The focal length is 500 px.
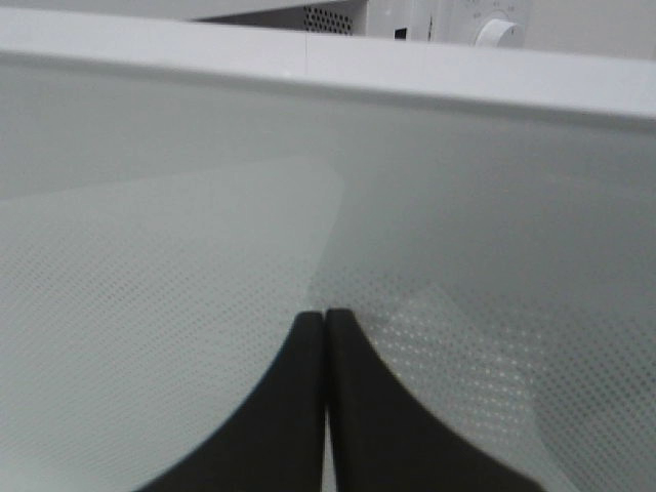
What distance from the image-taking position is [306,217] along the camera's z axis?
0.362 feet

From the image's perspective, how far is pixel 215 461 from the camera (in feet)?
0.212

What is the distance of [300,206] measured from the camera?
0.359 ft

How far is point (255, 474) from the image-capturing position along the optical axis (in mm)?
61

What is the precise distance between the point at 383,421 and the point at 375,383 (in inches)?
0.45

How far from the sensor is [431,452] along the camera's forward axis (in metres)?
0.065

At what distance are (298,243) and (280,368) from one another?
0.032 m

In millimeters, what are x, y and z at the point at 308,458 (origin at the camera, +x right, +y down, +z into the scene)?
(-2, 30, 66)

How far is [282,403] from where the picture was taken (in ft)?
0.263

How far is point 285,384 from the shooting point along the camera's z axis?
85 mm

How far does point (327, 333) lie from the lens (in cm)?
10.6

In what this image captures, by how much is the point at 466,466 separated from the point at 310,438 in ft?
0.072

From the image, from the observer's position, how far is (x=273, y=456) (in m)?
0.065

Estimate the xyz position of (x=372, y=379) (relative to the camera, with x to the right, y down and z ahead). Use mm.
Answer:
(8, 27, 86)

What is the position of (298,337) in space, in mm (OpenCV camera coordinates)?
(-6, 23, 102)
